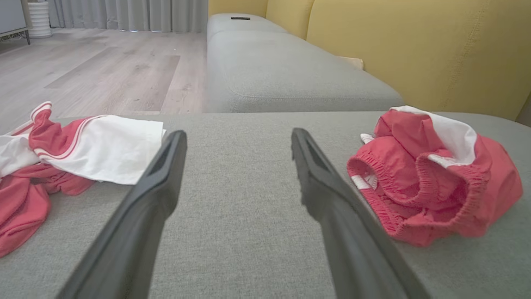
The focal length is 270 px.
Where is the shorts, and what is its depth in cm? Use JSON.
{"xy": [433, 176], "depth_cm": 24.2}
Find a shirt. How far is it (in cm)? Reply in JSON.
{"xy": [25, 169], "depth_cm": 26.6}
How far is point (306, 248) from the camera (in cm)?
24.2
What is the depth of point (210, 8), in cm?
290.8
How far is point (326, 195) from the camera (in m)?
0.07
